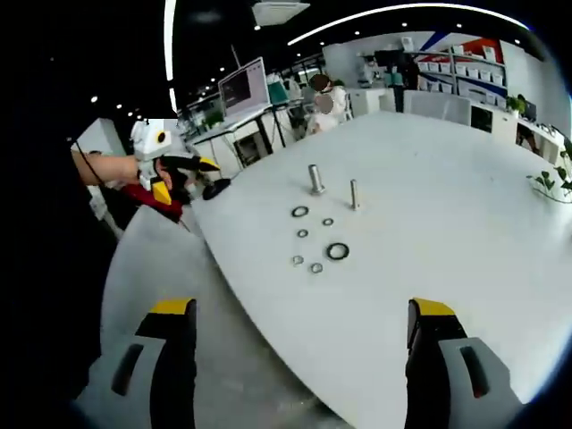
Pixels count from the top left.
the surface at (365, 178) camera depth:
0.408 m
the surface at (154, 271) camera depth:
0.258 m
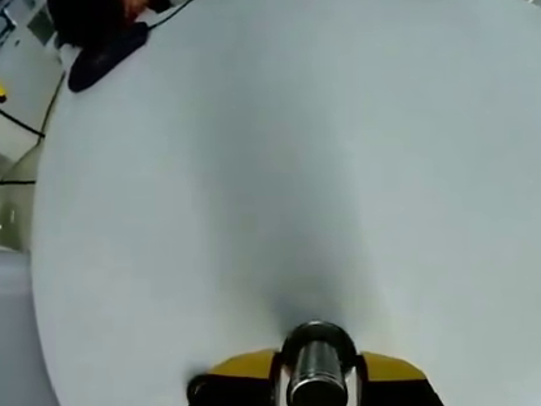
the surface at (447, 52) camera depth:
0.163 m
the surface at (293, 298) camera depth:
0.129 m
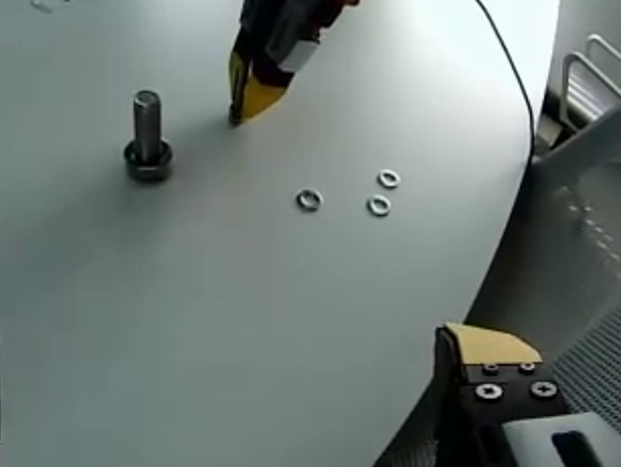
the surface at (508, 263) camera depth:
0.339 m
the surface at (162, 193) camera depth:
0.292 m
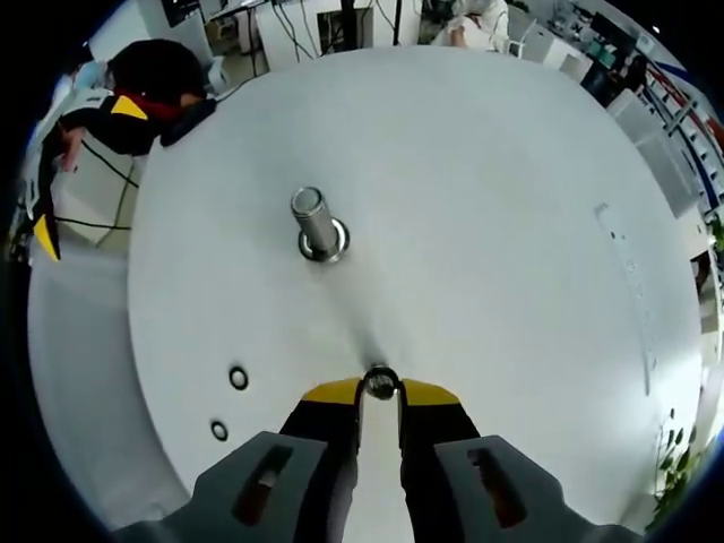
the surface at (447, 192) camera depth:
0.197 m
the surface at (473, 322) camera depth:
0.166 m
